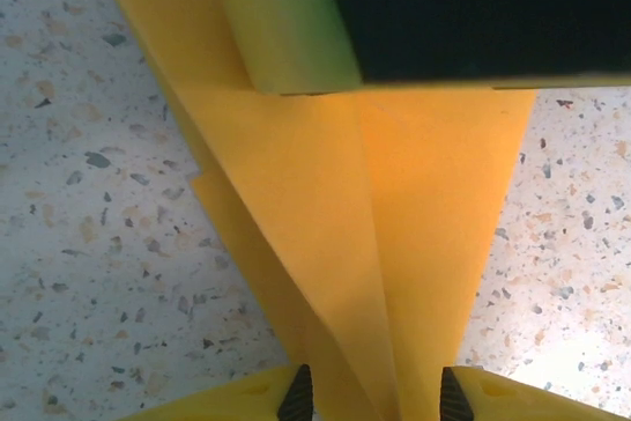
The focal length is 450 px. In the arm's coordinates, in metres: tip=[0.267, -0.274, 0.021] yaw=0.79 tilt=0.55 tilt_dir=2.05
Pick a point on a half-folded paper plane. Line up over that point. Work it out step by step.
Half-folded paper plane: pixel (393, 212)
Spot straight below the gripper: (375, 388)
Gap right in the picture ~ 0.006 m
Gap up in the picture ~ 0.037 m
Picture right, in the arm's axes = (cos(yaw), sin(yaw)) = (cos(0.79), sin(0.79)) = (0.704, 0.710)
Picture up, in the arm's axes = (-sin(yaw), cos(yaw)) = (-0.710, 0.704)
Move = gap right * picture right + gap up * picture up = 0.006 * (0.704, 0.710) + 0.037 * (-0.710, 0.704) = (-0.022, 0.030) m
New position = tip + move = (0.267, -0.274) + (-0.022, 0.030) = (0.245, -0.244) m
Distance to move = sqrt((-0.022)**2 + 0.030**2) = 0.037 m
Lined up to begin with (within 0.02 m)? 0.037 >= 0.02, so no
